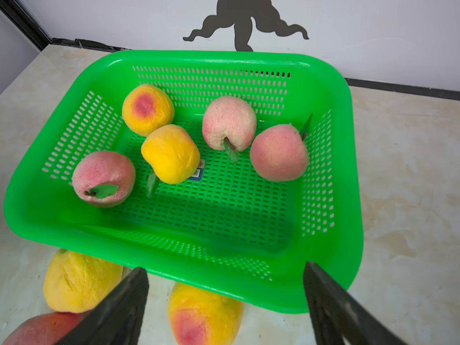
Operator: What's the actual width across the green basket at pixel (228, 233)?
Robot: 26.3 centimetres, roughly.
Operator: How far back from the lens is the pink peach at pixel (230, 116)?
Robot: Roughly 26.1 centimetres from the viewpoint.
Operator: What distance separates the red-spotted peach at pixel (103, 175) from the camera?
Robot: I'd estimate 25.0 centimetres.
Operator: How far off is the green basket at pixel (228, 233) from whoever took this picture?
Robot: About 26.6 centimetres.
